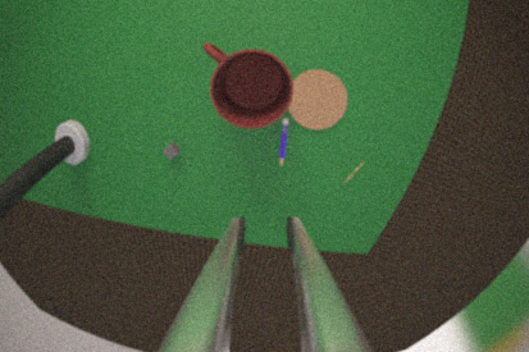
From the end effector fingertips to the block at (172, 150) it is 0.257 metres.
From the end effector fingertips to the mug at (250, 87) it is 0.234 metres.
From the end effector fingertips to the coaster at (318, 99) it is 0.245 metres.
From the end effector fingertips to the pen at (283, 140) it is 0.223 metres.
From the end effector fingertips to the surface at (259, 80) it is 0.237 metres.
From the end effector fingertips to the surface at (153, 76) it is 0.300 metres.
